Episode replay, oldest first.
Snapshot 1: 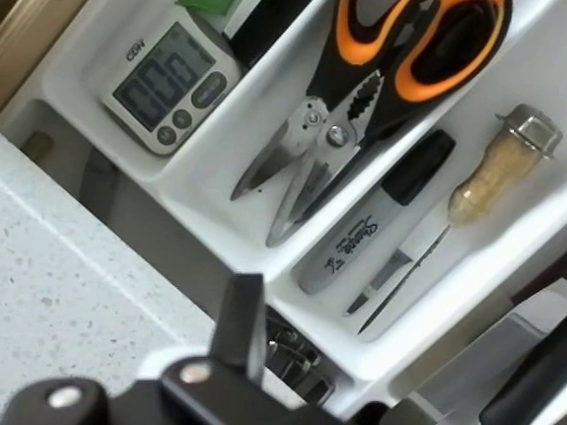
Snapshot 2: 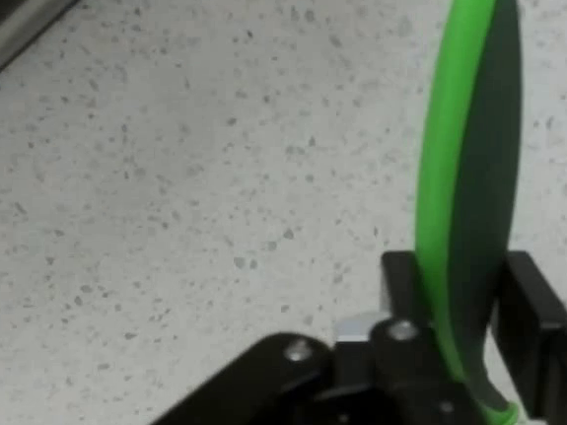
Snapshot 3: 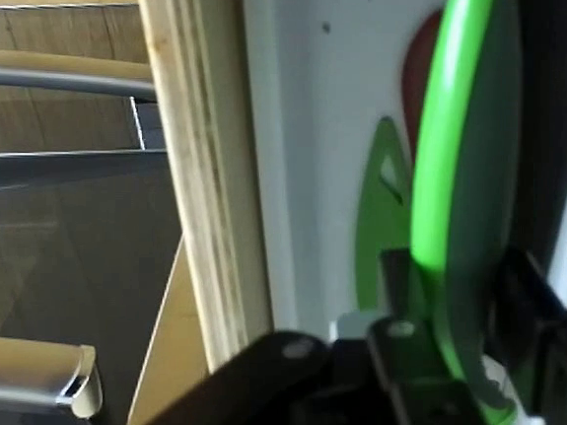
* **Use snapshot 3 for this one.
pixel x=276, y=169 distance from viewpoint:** 20.2 centimetres
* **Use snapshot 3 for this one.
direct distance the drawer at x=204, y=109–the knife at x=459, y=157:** 5.2 centimetres
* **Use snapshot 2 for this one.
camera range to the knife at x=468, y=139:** 13.8 centimetres
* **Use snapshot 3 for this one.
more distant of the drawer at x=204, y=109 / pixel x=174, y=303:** Pixel x=174, y=303
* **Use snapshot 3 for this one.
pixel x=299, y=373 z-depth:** 11.3 centimetres
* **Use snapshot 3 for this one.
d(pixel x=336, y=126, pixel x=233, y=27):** 7.6 centimetres
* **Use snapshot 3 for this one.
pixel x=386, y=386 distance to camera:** 10.6 centimetres
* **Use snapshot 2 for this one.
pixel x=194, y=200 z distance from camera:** 23.8 centimetres
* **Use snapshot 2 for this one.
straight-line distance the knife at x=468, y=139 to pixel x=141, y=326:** 16.6 centimetres
